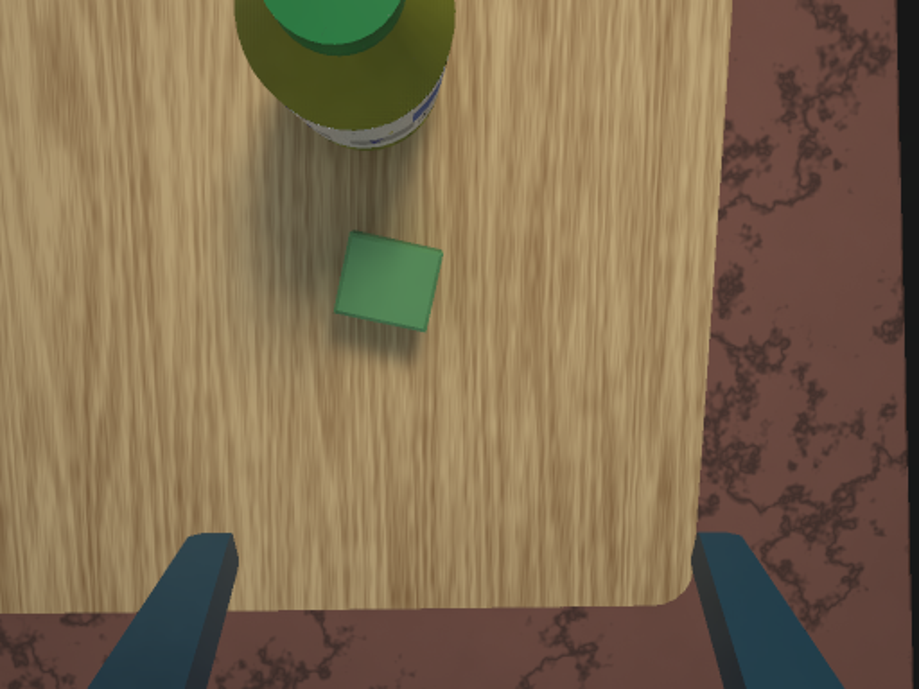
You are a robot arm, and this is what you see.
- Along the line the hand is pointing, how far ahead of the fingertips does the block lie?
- 15.9 centimeters
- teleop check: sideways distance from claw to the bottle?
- 2.5 centimeters to the left
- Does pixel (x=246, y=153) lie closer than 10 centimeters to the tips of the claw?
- no
